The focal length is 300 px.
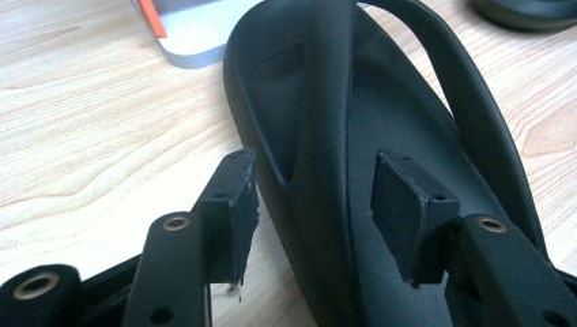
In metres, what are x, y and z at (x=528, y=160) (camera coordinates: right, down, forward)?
(0.142, -0.002, 0.173)

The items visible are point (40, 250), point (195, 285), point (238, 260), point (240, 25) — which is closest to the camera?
point (195, 285)

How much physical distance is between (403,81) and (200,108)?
13.3 centimetres

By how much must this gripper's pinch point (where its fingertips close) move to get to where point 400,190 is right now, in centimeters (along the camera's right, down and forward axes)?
(2.3, 0.0, -2.9)

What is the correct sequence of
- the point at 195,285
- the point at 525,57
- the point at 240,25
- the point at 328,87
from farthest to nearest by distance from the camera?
the point at 525,57 > the point at 240,25 > the point at 328,87 > the point at 195,285

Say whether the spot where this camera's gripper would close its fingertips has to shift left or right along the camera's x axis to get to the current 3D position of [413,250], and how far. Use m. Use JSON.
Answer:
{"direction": "right", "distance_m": 0.023}

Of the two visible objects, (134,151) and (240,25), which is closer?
(134,151)

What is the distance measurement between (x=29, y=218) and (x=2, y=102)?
0.100 metres

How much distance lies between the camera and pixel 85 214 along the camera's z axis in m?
0.152

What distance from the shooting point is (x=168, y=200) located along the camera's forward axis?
0.157m

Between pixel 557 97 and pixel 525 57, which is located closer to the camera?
pixel 557 97

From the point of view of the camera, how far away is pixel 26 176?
6.49 inches

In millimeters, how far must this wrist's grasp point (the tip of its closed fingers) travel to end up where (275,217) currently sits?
30

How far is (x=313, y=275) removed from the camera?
0.120 m

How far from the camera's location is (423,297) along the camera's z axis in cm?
11.3

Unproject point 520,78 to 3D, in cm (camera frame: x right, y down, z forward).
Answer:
(16.8, -6.2, 21.3)

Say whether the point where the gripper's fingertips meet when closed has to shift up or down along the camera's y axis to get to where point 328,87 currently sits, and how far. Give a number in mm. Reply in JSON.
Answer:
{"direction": "up", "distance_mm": 35}

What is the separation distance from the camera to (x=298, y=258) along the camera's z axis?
12.7 centimetres

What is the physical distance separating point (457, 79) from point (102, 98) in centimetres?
22.4

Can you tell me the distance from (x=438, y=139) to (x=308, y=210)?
0.102 m

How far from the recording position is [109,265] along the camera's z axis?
13.9 centimetres

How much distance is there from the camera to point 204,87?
205 mm

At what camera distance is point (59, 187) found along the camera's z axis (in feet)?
0.529

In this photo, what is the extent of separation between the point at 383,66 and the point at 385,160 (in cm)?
12.4

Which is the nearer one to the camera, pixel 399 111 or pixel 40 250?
pixel 40 250

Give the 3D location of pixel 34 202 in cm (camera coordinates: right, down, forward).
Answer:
(-13.5, 2.1, 15.6)

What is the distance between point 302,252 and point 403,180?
5.9 centimetres
